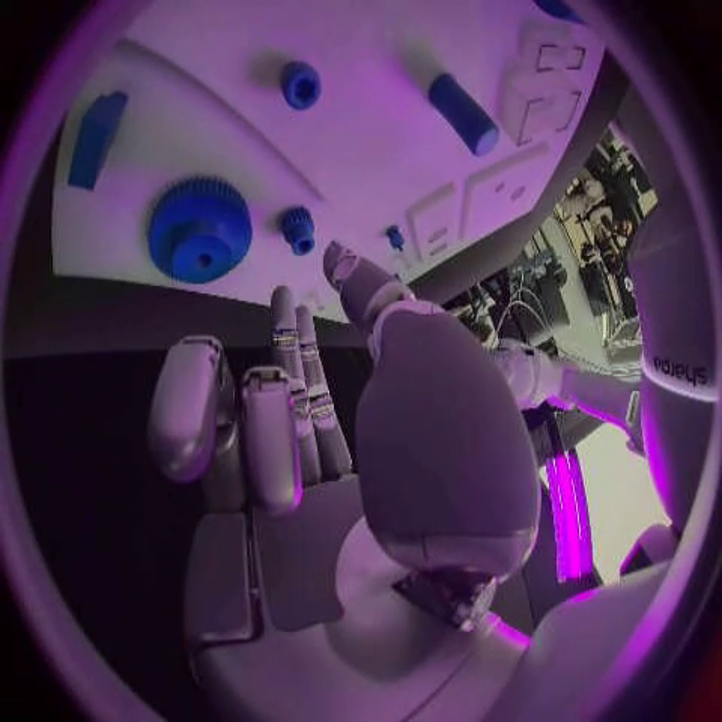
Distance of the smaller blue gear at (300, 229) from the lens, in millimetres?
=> 124
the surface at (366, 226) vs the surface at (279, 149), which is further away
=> surface at (366, 226)
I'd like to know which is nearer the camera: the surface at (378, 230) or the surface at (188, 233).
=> surface at (188, 233)
